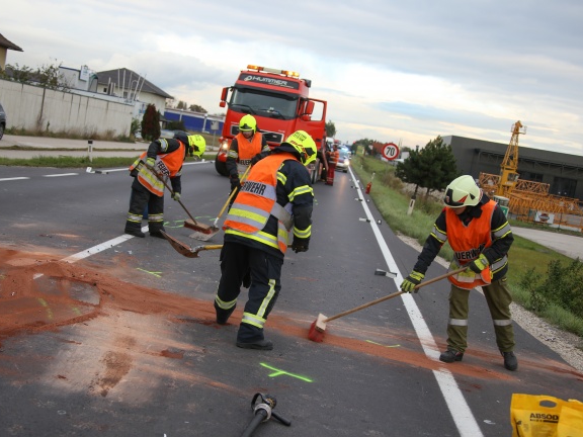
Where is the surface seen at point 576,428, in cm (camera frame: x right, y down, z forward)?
(154, 114, 407)

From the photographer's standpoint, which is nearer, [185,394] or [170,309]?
[185,394]

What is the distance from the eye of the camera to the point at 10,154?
79.4 feet

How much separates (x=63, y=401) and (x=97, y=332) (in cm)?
146

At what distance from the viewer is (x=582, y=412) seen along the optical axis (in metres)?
4.13

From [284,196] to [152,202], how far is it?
5268 mm

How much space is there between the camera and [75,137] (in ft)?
142

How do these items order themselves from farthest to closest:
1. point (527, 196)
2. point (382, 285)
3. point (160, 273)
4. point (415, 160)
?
point (527, 196) → point (415, 160) → point (382, 285) → point (160, 273)

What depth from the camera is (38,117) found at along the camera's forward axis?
3977 centimetres

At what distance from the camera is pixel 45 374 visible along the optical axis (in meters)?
4.76

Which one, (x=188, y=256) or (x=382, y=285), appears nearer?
(x=188, y=256)

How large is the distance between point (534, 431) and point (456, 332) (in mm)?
2793

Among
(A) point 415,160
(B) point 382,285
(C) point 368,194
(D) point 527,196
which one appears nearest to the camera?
(B) point 382,285

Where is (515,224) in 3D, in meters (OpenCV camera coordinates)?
(17.17, 0.43, 57.57)

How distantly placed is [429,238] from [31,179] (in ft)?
40.6

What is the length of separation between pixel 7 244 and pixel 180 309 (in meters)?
2.94

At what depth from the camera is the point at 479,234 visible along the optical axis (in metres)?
7.15

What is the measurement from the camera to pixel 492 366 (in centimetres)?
715

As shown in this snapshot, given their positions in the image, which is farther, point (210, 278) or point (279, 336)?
point (210, 278)

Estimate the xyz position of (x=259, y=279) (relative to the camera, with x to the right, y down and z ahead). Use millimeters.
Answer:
(-272, 523, 6383)

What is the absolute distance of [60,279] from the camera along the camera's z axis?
7.30 metres

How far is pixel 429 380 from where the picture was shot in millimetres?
6233

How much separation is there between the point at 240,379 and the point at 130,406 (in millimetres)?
1046
